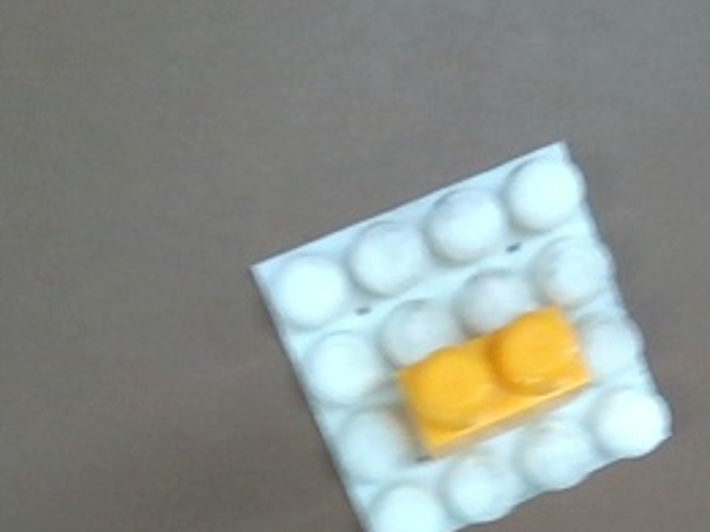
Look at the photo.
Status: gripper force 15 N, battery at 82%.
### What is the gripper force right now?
The gripper force is 15 N.

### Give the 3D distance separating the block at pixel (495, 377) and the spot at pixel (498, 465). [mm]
56

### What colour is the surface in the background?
Grey-brown

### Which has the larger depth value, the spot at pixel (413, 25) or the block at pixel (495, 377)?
spot at pixel (413, 25)

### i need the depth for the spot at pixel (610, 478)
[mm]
425

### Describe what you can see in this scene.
A white square plate with rows of round studs lies at an angle on a plain grey-brown surface. A small yellow-orange block with two studs sits on top of it. The rest of the surface is empty.

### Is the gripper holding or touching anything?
No gripper is visible in the photo, and nothing is seen being held.

